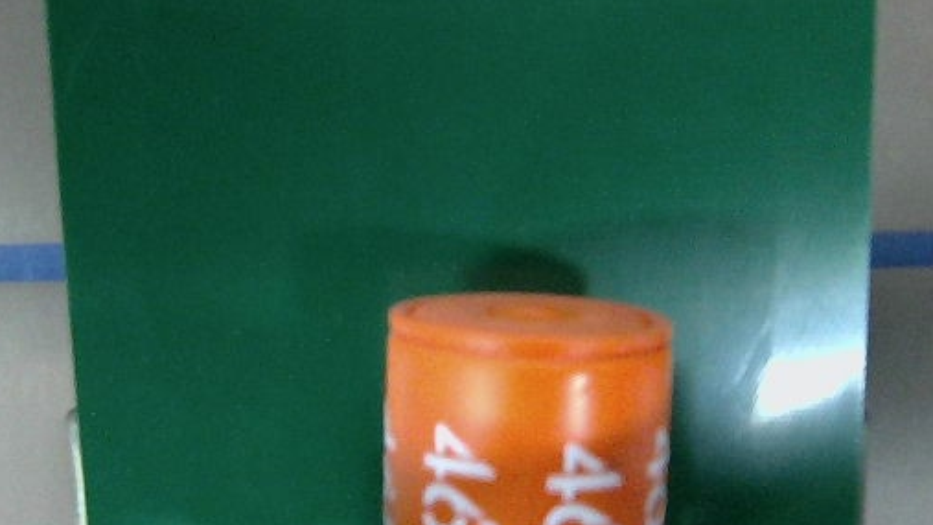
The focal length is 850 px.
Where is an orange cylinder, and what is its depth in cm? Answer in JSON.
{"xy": [529, 492], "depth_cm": 12.5}
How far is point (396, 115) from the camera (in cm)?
15.1
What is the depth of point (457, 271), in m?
0.155
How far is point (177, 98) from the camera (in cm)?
14.9
